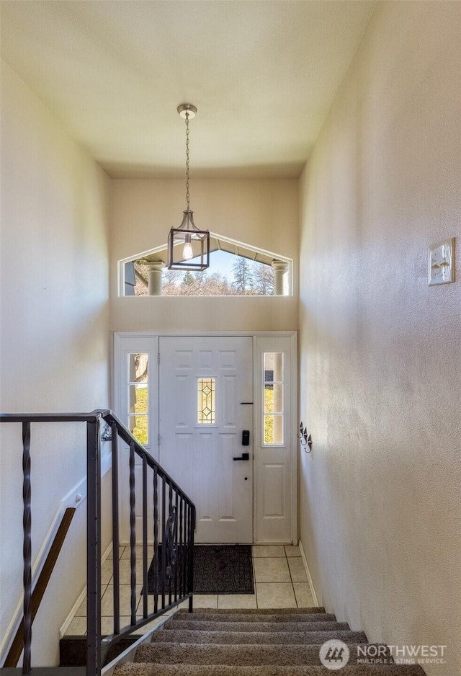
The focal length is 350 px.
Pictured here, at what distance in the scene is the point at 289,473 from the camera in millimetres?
3656

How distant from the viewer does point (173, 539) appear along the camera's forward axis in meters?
2.54

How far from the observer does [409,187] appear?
4.22 feet

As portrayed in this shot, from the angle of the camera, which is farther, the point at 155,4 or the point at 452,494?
the point at 155,4

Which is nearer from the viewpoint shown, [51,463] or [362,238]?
[362,238]

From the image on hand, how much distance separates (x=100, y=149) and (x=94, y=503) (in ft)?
9.56

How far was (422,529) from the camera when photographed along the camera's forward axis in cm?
116

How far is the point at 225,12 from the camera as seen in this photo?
65.7 inches

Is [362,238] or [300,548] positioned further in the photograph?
[300,548]

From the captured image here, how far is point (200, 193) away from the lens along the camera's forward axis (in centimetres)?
363

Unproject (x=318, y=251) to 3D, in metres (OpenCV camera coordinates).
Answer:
(0.69, -0.68, 2.78)

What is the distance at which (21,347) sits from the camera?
209 cm

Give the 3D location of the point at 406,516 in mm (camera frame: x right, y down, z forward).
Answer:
(640, 648, 1275)

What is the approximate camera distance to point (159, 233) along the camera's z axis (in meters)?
3.64

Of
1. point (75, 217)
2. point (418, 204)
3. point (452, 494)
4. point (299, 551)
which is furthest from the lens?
point (299, 551)

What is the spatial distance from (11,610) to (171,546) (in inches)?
37.5

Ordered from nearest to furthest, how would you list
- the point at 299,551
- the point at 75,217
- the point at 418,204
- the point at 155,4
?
the point at 418,204 < the point at 155,4 < the point at 75,217 < the point at 299,551

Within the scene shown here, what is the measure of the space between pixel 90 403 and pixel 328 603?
7.79 feet

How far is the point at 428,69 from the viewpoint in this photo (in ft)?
3.81

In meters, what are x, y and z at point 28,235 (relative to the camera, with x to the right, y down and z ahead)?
(-1.25, -0.64, 2.18)

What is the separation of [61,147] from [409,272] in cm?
260

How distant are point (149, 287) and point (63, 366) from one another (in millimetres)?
1412

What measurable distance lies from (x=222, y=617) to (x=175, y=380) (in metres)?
2.04
